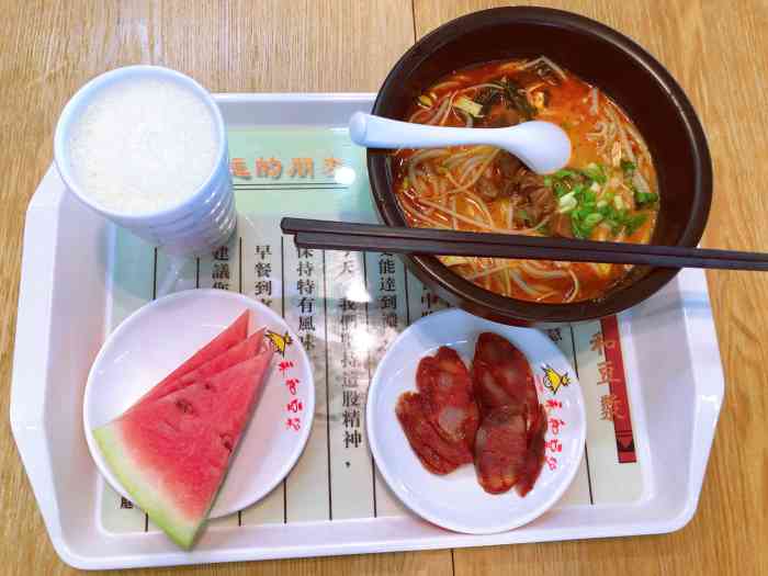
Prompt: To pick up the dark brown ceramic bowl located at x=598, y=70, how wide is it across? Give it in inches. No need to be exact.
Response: ~8 inches.

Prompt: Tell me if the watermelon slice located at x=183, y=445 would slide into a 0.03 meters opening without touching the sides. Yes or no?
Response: No.

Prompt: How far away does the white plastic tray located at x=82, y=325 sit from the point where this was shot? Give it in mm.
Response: ~513 millimeters.

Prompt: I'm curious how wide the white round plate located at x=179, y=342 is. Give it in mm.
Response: ~135 millimeters.

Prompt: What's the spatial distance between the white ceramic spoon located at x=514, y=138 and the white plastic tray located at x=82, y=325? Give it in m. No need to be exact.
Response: ~0.27 meters.

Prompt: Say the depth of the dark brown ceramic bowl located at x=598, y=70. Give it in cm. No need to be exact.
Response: ~52 centimeters.

